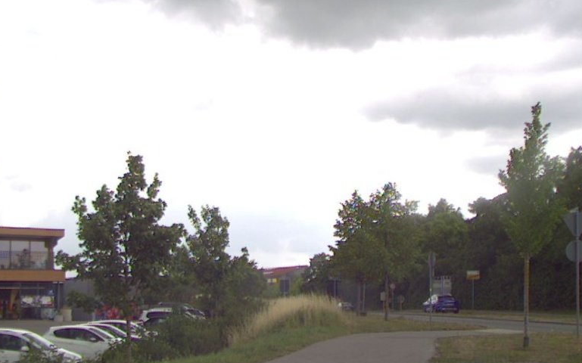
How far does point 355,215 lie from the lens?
40.3 metres

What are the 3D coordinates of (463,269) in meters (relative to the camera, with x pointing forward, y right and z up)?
(65.60, 14.87, -7.39)

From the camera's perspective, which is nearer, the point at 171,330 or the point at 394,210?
the point at 171,330

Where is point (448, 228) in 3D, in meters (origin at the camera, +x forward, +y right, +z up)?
(80.00, 16.45, -4.82)

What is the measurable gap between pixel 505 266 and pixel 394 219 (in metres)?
27.6

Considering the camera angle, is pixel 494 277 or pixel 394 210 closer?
pixel 394 210

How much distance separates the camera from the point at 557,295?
53.3 meters

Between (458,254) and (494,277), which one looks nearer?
(494,277)

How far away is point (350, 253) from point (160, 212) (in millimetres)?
21867

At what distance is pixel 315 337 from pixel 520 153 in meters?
7.08

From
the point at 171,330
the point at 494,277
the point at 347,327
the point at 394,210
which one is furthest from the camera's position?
the point at 494,277

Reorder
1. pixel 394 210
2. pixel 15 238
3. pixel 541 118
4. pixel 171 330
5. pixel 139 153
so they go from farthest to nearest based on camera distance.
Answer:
pixel 15 238 > pixel 394 210 > pixel 171 330 > pixel 139 153 > pixel 541 118

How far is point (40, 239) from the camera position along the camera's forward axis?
70.1 metres

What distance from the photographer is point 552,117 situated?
56.9 feet

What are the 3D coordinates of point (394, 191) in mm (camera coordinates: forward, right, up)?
(34736, 4686, -481)

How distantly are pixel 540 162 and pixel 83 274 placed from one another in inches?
451

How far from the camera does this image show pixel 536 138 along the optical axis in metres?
17.2

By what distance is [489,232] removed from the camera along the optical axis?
64701 millimetres

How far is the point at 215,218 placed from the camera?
34.8 metres

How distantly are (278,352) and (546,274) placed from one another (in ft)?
140

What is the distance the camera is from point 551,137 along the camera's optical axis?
17.3 meters

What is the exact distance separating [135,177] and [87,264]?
2668mm

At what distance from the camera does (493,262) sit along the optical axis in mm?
62967
